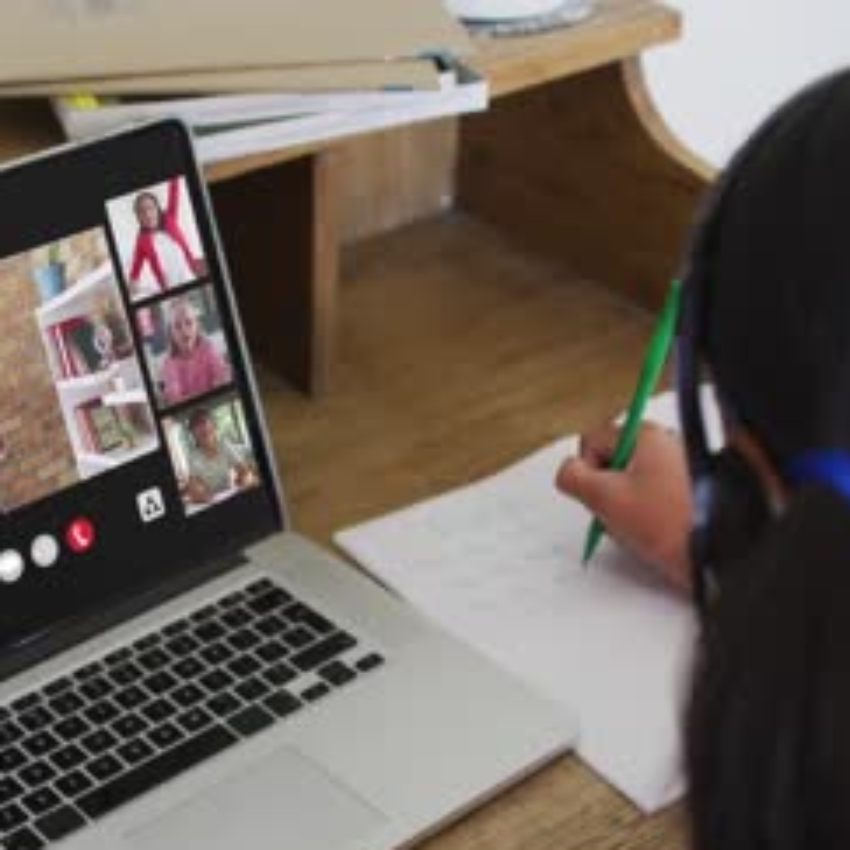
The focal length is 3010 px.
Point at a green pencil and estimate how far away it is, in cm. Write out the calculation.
Position in the image: (638, 404)
Endpoints: (582, 564), (676, 285)
Span in pixels = sqrt((676 - 582)**2 + (564 - 285)**2) = 294 px
Real span ~ 15.8 cm
Depth = focal length * real span / span in pixels = 3010 * 15.8 / 294 = 161.8 cm
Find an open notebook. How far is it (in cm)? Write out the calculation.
Position in the image: (550, 610)
Endpoints: (435, 498), (683, 785)
Span in pixels = sqrt((683 - 435)**2 + (785 - 498)**2) = 379 px
Real span ~ 19.5 cm
Depth = focal length * real span / span in pixels = 3010 * 19.5 / 379 = 154.9 cm
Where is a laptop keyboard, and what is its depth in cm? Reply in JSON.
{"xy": [103, 732], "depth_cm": 145.0}
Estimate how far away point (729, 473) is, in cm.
124.4
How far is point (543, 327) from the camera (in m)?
1.85
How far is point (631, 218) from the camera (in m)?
1.86
